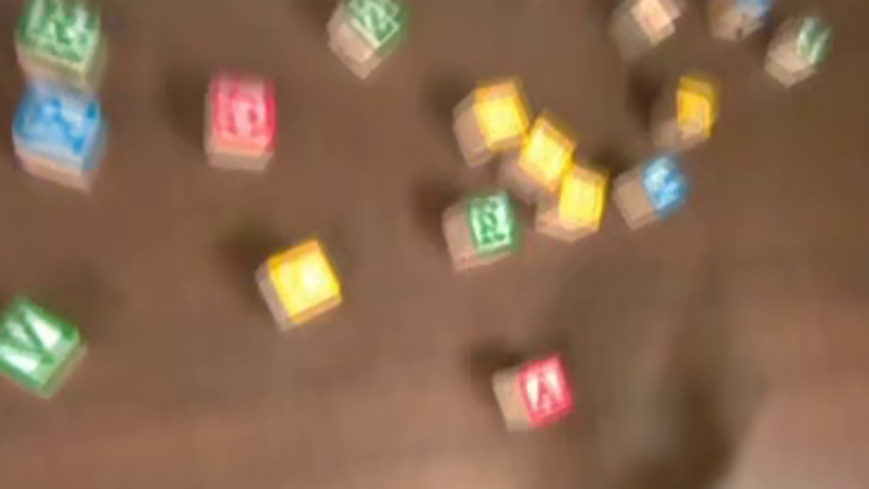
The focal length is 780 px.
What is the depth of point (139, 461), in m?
0.378
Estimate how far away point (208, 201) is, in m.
0.422
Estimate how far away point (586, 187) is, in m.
0.498
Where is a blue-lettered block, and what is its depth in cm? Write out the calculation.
Location: (58, 122)
Endpoints: (45, 175), (73, 91)
Size in the image = sqrt((73 - 45)**2 + (175 - 91)**2) = 89 px
Actual size ~ 4.4 cm
Distance = focal length * actual size / size in the image = 780 * 4.4 / 89 = 38.6 cm
